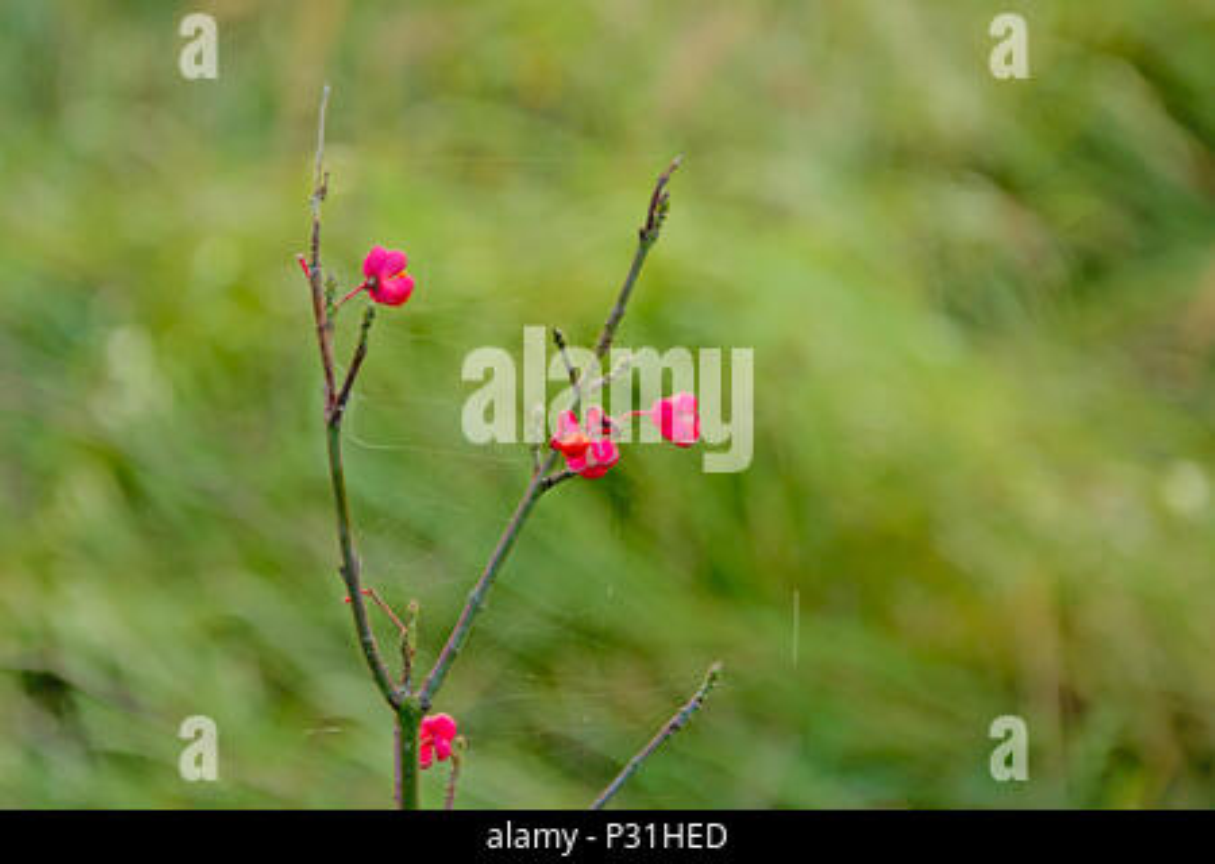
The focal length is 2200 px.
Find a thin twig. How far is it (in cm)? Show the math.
Pixel: (336, 430)
Edges: (325, 90), (395, 706)
Span in pixels = √((395 − 325)² + (706 − 90)²) = 620 px
Real span ≈ 15.6 cm
Depth = focal length × real span ÷ span in pixels = 2200 × 15.6 ÷ 620 = 55.4 cm
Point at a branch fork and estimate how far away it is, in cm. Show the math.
Pixel: (533, 492)
Edges: (328, 87), (446, 805)
Span in pixels = √((446 − 328)² + (805 − 87)²) = 728 px
Real span ≈ 18.7 cm
Depth = focal length × real span ÷ span in pixels = 2200 × 18.7 ÷ 728 = 56.5 cm
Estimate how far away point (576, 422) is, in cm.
56.9
